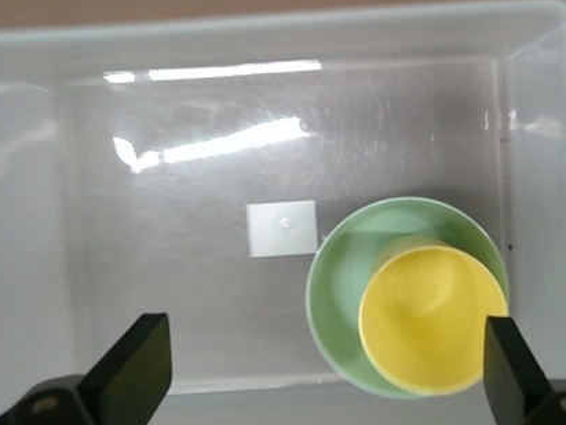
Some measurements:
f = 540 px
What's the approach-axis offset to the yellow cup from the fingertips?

15.3 centimeters.

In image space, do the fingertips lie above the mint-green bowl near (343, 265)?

No.

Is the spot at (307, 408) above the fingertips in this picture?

No.

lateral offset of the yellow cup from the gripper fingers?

Right by 5.1 centimeters.

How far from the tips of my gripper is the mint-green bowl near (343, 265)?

16.7 centimeters.

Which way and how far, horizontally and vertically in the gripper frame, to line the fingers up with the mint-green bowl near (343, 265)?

Left by 0.1 centimeters / down by 2.6 centimeters.

